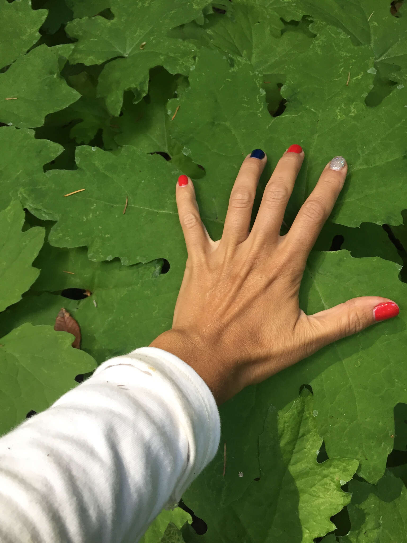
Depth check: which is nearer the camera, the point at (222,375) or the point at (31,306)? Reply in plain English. It's the point at (222,375).
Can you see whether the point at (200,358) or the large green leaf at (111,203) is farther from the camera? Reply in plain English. The large green leaf at (111,203) lies farther out.
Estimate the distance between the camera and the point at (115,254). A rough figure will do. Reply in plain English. The point at (115,254) sits about 358 mm away.
